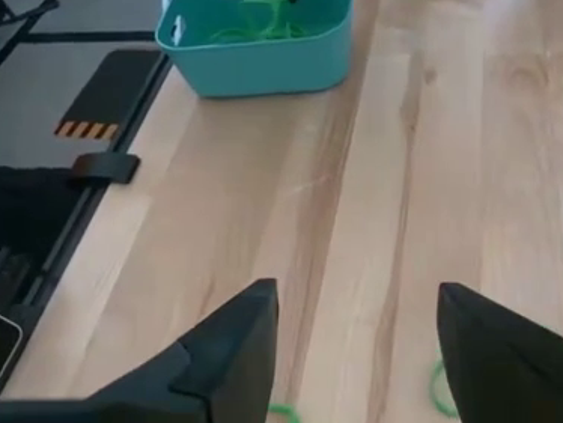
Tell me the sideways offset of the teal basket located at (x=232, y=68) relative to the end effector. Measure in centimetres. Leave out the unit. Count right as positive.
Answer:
-8
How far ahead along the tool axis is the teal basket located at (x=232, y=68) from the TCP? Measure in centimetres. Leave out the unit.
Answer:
29
